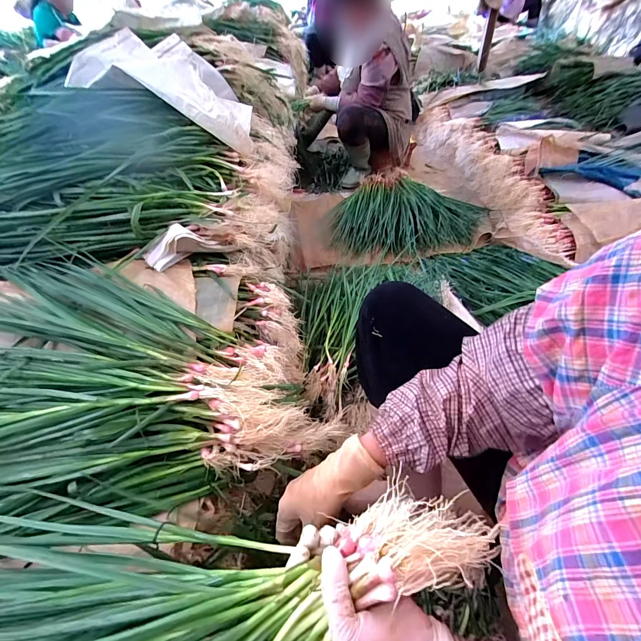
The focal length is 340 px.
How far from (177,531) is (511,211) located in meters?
1.439

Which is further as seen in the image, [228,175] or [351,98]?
[351,98]

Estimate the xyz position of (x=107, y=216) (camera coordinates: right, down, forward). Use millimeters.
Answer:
(-408, -202, 647)

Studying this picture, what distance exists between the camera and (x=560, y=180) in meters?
1.188

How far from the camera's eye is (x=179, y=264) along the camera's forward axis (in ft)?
2.320

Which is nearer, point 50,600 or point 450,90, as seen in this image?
point 50,600

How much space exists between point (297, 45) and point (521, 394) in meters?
2.388

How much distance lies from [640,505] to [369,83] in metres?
1.584

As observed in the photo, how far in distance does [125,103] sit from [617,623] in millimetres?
1034

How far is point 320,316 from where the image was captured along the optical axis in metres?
0.909

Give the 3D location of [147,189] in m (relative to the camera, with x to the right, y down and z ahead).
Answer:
(-0.350, -0.268, 0.679)

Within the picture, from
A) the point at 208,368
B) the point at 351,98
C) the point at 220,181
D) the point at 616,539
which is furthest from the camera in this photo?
the point at 351,98

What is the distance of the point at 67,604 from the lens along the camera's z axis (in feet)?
1.080

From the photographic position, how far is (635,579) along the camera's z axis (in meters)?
0.203

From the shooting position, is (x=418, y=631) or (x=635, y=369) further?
(x=418, y=631)

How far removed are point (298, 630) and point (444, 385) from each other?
27.0cm

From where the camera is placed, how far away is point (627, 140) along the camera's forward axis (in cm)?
147.6

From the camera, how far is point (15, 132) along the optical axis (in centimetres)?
69.5

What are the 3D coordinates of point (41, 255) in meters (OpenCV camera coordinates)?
(-0.530, -0.126, 0.651)

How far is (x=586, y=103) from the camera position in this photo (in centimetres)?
163.6

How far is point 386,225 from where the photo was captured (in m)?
1.304

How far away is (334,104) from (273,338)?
134.1 centimetres

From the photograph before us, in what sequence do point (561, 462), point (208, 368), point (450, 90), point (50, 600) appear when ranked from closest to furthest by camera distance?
point (561, 462) → point (50, 600) → point (208, 368) → point (450, 90)
